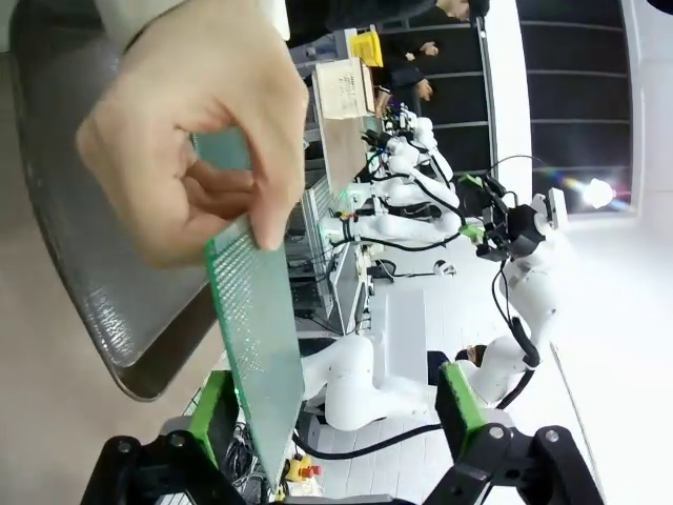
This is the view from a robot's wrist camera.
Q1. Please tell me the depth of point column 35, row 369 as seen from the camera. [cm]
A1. It's roughly 32.0 centimetres from the lens.

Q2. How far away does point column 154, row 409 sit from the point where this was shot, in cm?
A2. Maybe 51.7 centimetres.

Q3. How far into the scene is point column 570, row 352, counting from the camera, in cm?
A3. 281.9 centimetres.

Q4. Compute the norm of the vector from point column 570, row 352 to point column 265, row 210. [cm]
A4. About 347.6 centimetres apart.

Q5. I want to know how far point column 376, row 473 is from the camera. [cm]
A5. Roughly 244.1 centimetres from the viewpoint.

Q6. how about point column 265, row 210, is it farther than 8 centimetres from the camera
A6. yes

